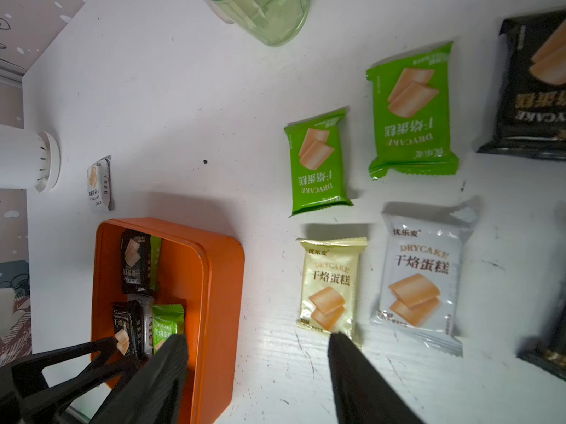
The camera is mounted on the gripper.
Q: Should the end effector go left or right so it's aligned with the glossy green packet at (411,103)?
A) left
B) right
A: B) right
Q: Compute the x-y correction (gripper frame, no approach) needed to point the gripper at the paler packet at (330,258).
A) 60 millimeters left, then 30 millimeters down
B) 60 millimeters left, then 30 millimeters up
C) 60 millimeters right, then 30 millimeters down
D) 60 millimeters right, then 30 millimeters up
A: C) 60 millimeters right, then 30 millimeters down
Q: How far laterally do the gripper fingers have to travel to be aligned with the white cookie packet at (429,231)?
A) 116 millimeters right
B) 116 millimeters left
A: A) 116 millimeters right
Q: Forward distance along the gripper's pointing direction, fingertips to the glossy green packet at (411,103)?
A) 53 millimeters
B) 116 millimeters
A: B) 116 millimeters
